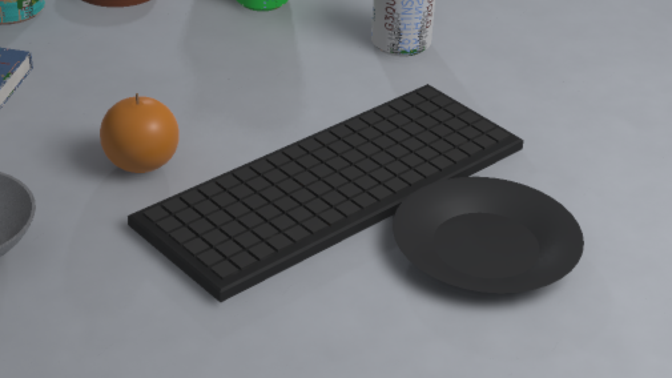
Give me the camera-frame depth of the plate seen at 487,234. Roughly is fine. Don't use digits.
one hundred nine centimetres

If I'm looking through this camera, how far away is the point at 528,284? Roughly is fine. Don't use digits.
one hundred two centimetres

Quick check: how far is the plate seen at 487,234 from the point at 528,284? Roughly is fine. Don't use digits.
eight centimetres

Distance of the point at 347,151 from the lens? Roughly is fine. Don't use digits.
one hundred seventeen centimetres

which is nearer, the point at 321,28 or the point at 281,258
the point at 281,258

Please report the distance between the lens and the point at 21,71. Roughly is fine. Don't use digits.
one hundred twenty-seven centimetres

